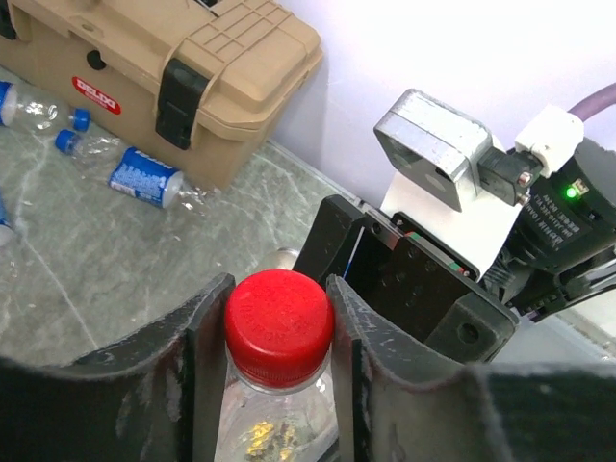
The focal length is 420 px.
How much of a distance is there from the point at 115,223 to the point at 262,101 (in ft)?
0.835

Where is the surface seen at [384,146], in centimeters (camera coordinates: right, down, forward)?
(3.3, -3.6, 18.1)

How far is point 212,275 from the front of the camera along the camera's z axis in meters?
0.558

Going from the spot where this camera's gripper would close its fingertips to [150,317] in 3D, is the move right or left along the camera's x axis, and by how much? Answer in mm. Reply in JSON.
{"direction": "left", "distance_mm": 181}

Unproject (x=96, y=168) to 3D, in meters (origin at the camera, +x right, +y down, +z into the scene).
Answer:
(-0.287, -0.084, 0.556)

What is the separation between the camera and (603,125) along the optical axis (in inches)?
21.95

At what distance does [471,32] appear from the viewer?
0.552 metres

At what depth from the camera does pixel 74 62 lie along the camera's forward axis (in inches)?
20.65

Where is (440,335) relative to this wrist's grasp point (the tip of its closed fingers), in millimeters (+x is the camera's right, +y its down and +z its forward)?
(64, 24, 21)

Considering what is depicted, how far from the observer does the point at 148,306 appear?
0.501 meters

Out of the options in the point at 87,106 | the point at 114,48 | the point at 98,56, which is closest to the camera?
the point at 114,48

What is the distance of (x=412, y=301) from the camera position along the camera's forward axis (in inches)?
7.66

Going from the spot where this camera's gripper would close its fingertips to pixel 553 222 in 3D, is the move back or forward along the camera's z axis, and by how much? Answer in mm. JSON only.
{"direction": "forward", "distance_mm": 64}

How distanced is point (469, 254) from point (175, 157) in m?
0.476

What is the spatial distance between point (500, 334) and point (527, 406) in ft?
0.455

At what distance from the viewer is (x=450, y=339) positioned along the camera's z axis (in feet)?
0.550

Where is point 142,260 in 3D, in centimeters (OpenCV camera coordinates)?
(-21.3, 3.8, 53.0)

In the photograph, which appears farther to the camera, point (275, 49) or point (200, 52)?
point (275, 49)

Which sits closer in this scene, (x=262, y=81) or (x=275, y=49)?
(x=262, y=81)

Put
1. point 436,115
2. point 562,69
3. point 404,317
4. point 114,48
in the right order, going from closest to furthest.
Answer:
point 436,115 → point 404,317 → point 114,48 → point 562,69

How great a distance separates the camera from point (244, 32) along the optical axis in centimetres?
51.3

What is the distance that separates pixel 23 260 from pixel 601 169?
0.547 m

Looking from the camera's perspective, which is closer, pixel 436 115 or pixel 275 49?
pixel 436 115

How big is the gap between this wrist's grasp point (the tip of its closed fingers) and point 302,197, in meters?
0.561

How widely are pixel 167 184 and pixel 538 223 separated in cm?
45.6

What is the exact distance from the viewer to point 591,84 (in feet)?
1.761

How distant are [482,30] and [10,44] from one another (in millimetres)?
629
